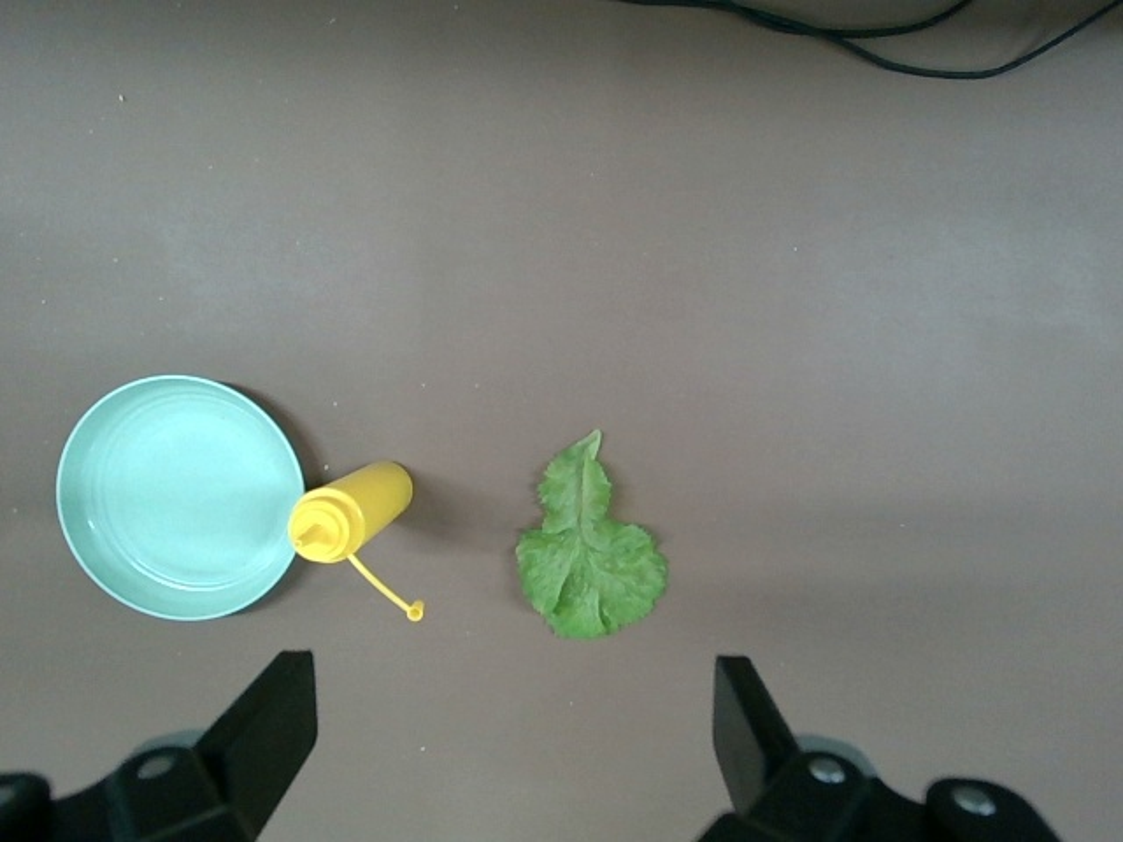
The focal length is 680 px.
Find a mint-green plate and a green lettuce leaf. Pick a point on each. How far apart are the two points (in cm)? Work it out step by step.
Mint-green plate: pixel (174, 497), depth ≈ 55.5 cm
Green lettuce leaf: pixel (590, 562), depth ≈ 55.3 cm
Offset in the image plane ≈ 34.6 cm
Depth offset = 55.5 - 55.3 = 0.2 cm
Total distance = √(offset in the image plane² + depth offset²) = √(34.6² + 0.2²) = 34.6 cm
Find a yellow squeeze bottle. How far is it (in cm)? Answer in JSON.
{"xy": [351, 511], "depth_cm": 41.9}
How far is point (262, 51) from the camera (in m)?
0.526
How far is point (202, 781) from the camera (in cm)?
10.5
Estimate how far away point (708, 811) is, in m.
0.584
